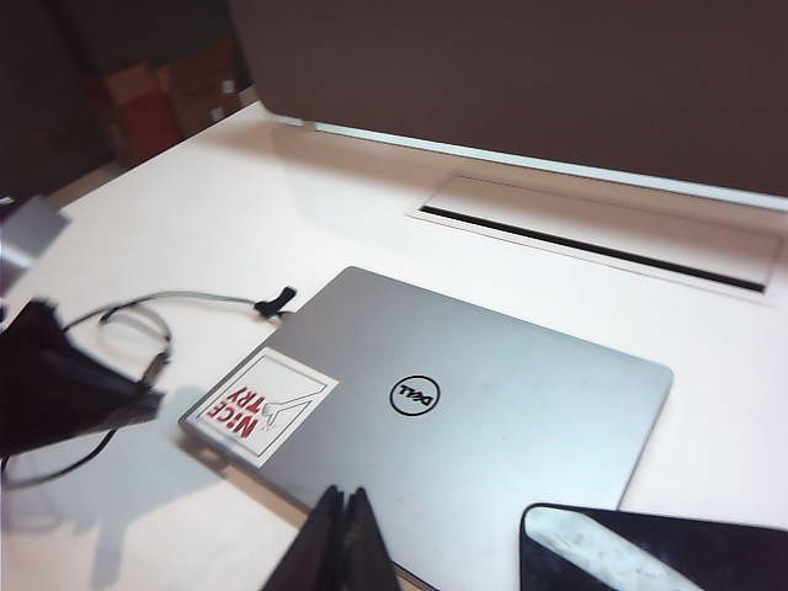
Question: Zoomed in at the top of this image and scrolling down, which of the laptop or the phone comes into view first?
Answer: the laptop

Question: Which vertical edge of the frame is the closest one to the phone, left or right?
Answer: right

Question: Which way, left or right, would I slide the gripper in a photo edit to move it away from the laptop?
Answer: left

